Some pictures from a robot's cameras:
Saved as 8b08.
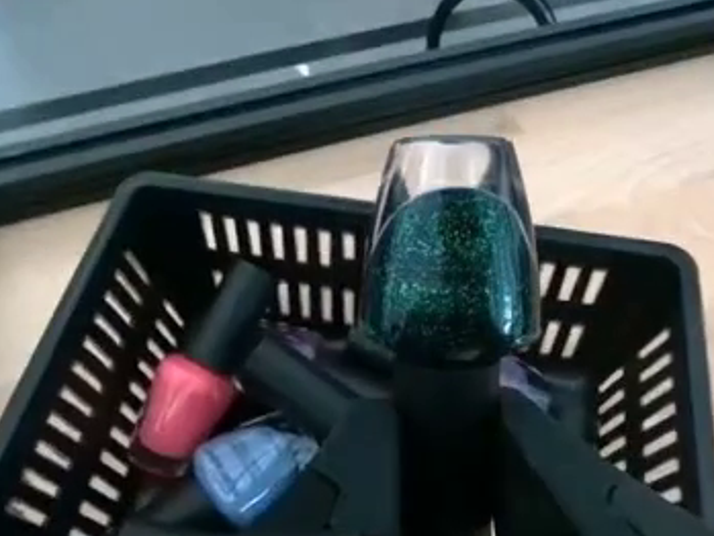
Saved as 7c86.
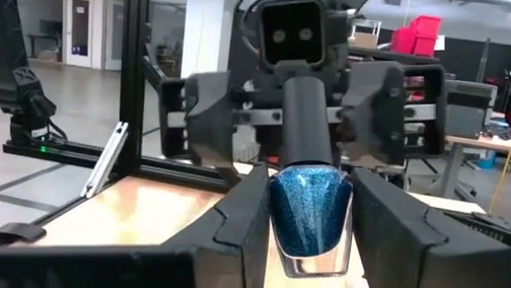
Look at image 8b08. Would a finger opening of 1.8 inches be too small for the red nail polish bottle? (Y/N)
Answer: N
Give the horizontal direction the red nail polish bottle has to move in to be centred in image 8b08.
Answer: right
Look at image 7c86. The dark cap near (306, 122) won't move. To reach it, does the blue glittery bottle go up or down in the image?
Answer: up
